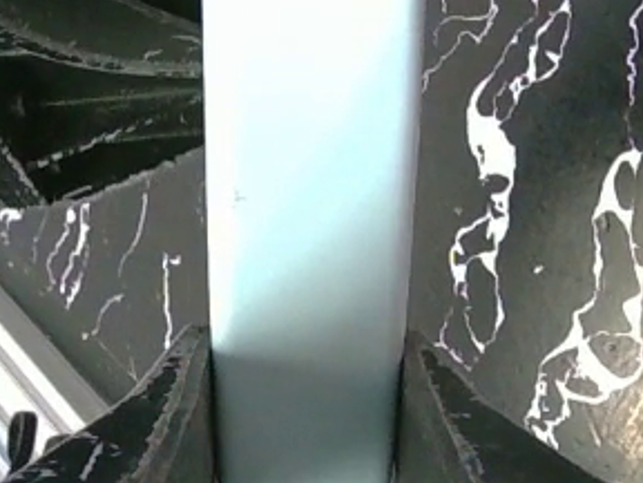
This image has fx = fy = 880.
[INFO] the stapler at (304, 144) depth value: 12 centimeters
[INFO] point (3, 385) depth value: 49 centimeters
[INFO] point (467, 162) depth value: 30 centimeters
[INFO] point (628, 260) depth value: 26 centimeters
[INFO] point (264, 332) depth value: 12 centimeters
